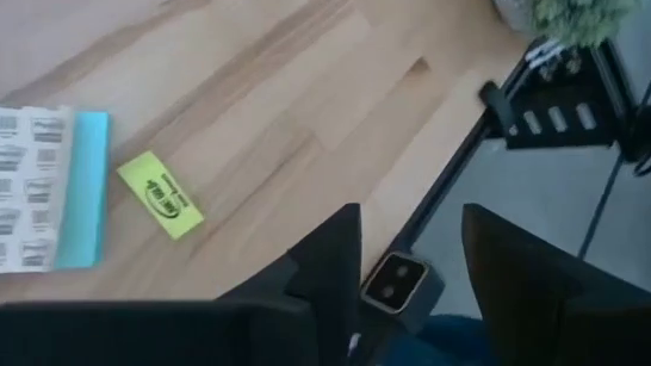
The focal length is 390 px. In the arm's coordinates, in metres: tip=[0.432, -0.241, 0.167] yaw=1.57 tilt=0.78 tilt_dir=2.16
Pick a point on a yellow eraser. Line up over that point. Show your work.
Yellow eraser: pixel (143, 171)
Where the gripper would land: (225, 197)
Error right in the picture ≈ -0.045 m
Error up in the picture ≈ 0.017 m
Picture right, in the arm's axes = (cos(yaw), sin(yaw)) = (cos(1.57), sin(1.57)) = (0.001, 1.000)
Picture up, in the arm's axes = (-sin(yaw), cos(yaw)) = (-1.000, 0.001)
Move = error right × picture right + error up × picture up = -0.045 × (0.001, 1.000) + 0.017 × (-1.000, 0.001) = (-0.017, -0.045) m
New position = tip + move = (0.432, -0.241) + (-0.017, -0.045) = (0.415, -0.286) m
Distance to move = √((-0.017)² + (-0.045)²) = 0.048 m
Lined up before moving (within 0.02 m)? 0.048 ≥ 0.02, so no
